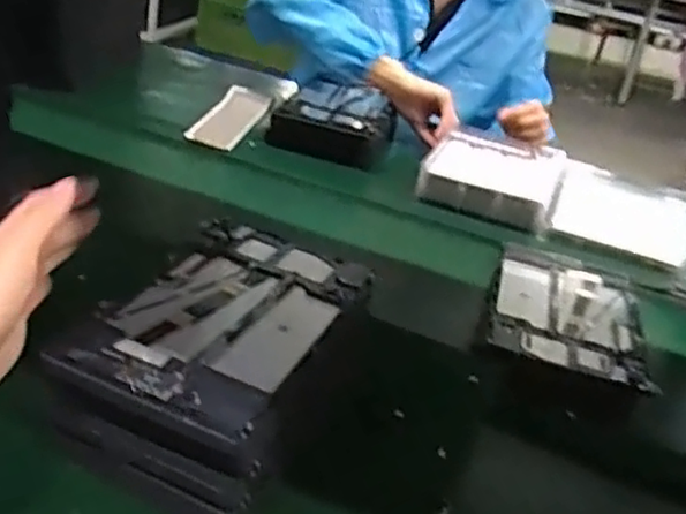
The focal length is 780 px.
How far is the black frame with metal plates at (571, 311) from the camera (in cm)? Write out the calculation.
Edge pixels: (485, 338), (659, 390)
Physical size ≈ 18.9 cm
Size in the image = √((659 - 485)² + (390 - 338)²) = 182 px
Distance from the camera = focal length · physical size / size in the image = 780 · 18.9 / 182 = 81.0 cm
